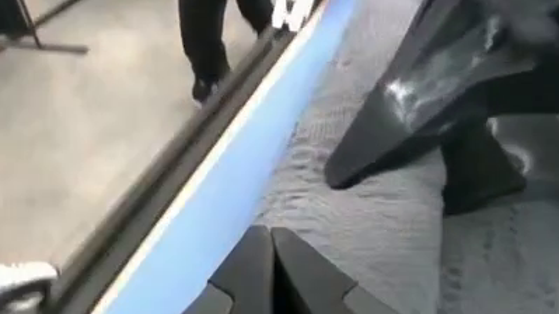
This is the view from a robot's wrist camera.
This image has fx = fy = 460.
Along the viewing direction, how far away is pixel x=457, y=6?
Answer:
~14.4 cm
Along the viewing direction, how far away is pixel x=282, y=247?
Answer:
~9.2 cm
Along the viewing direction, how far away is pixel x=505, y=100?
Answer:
~13.9 cm
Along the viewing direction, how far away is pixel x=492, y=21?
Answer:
~13.6 cm
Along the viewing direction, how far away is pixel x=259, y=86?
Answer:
~25.3 cm
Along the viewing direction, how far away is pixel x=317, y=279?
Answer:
~7.7 cm
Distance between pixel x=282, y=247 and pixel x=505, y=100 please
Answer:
~8.6 cm
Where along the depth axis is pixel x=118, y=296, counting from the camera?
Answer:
~15.1 cm
